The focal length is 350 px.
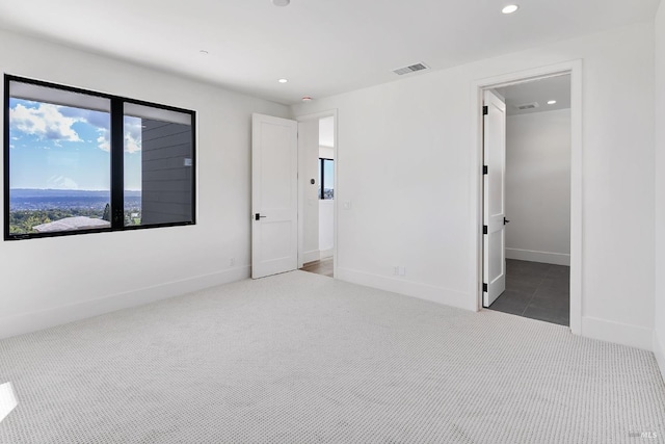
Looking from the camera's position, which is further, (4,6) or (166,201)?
(166,201)

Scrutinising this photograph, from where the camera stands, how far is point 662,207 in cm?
252

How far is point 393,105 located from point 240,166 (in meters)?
2.23

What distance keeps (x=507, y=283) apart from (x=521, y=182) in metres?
2.58

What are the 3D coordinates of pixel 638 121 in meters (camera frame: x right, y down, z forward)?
(2.45, -0.81, 2.84)

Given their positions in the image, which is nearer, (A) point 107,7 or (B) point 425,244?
(A) point 107,7

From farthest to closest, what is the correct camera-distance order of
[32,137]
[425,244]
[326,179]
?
[326,179] > [425,244] > [32,137]

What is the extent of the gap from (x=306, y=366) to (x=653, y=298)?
2.79 m

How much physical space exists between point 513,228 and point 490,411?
5.41 m

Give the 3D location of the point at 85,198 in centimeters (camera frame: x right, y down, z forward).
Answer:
(-250, -24, 359)

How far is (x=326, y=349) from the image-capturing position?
284 centimetres

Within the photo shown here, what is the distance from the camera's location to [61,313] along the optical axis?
3393mm

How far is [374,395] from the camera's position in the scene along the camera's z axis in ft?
7.19

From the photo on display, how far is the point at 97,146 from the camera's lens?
3.65 m

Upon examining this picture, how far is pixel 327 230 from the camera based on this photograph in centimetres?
775

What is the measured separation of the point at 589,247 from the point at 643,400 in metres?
1.35

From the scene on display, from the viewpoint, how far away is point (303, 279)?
5094mm

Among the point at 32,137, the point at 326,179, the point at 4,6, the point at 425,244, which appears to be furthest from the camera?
the point at 326,179

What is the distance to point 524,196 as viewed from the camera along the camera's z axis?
6594mm

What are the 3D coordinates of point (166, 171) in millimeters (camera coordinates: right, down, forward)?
(-2006, -616, 4293)

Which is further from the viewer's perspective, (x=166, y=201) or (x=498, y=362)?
(x=166, y=201)

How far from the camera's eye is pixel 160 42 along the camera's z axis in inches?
127

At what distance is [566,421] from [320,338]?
1.78 m
